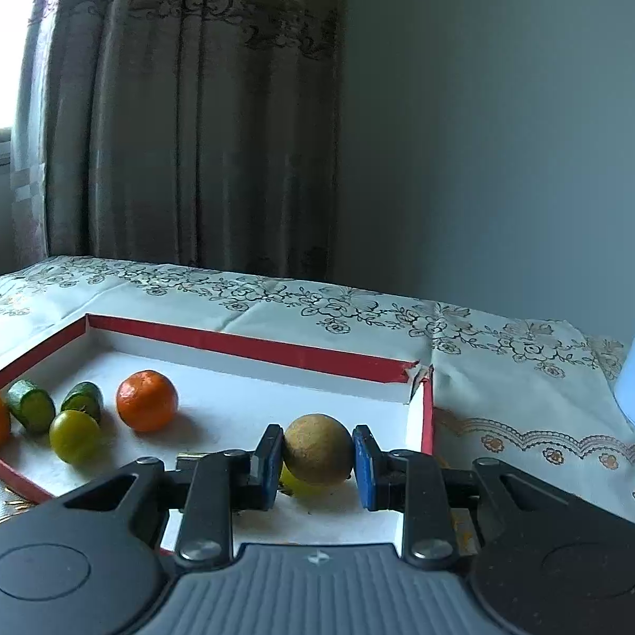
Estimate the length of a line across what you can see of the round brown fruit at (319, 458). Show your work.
Actual size ≈ 2.3 cm
Edges: (319, 413), (319, 484)
Apparent size = 484 − 413 = 71 px
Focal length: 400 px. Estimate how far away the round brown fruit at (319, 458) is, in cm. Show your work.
Depth = focal length × actual size / apparent size = 400 × 2.3 / 71 = 13.0 cm
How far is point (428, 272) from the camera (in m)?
1.090
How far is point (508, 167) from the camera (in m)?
0.852
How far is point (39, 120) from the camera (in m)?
0.530
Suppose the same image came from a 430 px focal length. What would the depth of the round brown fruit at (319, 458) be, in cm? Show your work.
Depth = focal length × actual size / apparent size = 430 × 2.3 / 71 = 13.9 cm
